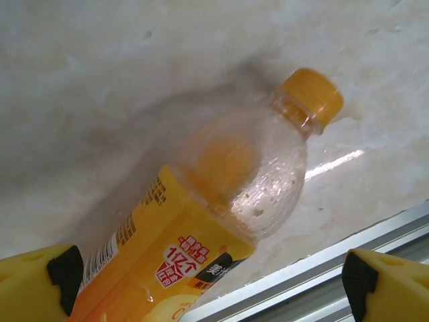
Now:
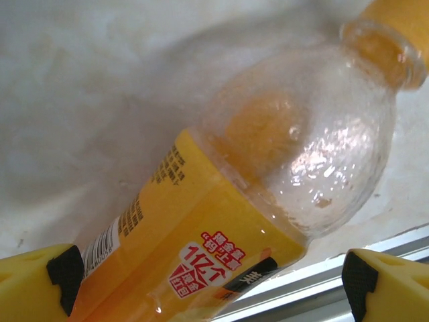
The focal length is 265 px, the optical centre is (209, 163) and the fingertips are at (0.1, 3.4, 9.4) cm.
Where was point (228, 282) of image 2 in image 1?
[199, 273]
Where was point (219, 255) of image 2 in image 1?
[191, 252]
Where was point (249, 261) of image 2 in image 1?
[211, 256]
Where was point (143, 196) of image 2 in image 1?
[135, 214]
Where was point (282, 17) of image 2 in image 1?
[232, 83]
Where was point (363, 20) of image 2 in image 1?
[281, 92]
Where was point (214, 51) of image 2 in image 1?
[184, 110]
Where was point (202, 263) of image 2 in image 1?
[179, 260]
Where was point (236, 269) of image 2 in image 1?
[203, 262]
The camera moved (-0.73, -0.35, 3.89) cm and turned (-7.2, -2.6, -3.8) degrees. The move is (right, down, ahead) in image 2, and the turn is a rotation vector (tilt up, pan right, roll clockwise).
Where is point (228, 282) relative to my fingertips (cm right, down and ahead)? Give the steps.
Same point in image 1: (199, 273)
Lens distortion: small
Without the rotation = (199, 273) rotated by (7.2, 2.6, 3.8) degrees = (205, 235)
Shift in y = 235 - 282 = -47 px
Pixels from centre = 235 - 163 = 72 px
Depth = (focal length * move down - pixels from centre * move ahead) / shift = (265 * (-0.35) - 72 * 3.89) / (-47) = (-92.75 - 280.08) / (-47) = -372.83 / (-47) = 7.9 cm
Right of the camera = (x - centre x) * depth / focal length = (228 - 209) * 7.9 / 265 = 0.6 cm
Down from the camera = (y - centre y) * depth / focal length = (282 - 163) * 7.9 / 265 = 3.5 cm
Offset = (right, down, depth) - fingertips = (0.6, 3.5, 7.9) - (0.1, 3.4, 9.4) = (0.5, 0.1, -1.5) cm
If I closed now, would that point be between the fingertips? yes
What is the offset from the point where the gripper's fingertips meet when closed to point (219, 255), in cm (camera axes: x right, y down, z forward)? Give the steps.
Same point in image 1: (191, 252)
Lens distortion: small
Without the rotation = (191, 252) rotated by (7.2, 2.6, 3.8) degrees = (199, 215)
Shift in y = 215 - 255 = -40 px
Pixels from centre = 215 - 163 = 52 px
Depth = (focal length * move down - pixels from centre * move ahead) / shift = (265 * (-0.35) - 52 * 3.89) / (-40) = (-92.75 - 202.28) / (-40) = -295.03 / (-40) = 7.4 cm
Right of the camera = (x - centre x) * depth / focal length = (219 - 209) * 7.4 / 265 = 0.3 cm
Down from the camera = (y - centre y) * depth / focal length = (255 - 163) * 7.4 / 265 = 2.6 cm
Offset = (right, down, depth) - fingertips = (0.3, 2.6, 7.4) - (0.1, 3.4, 9.4) = (0.2, -0.8, -2.0) cm
If I closed now, would that point be between the fingertips? maybe
